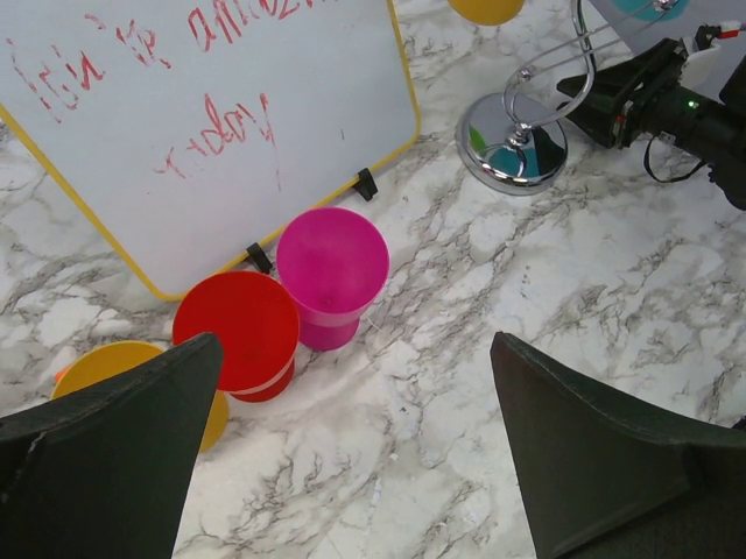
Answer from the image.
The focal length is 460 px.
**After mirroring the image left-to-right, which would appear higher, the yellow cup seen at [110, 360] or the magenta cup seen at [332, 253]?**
the magenta cup

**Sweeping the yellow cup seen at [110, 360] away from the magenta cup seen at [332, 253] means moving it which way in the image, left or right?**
left

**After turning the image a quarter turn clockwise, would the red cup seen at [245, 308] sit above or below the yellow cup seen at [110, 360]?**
below

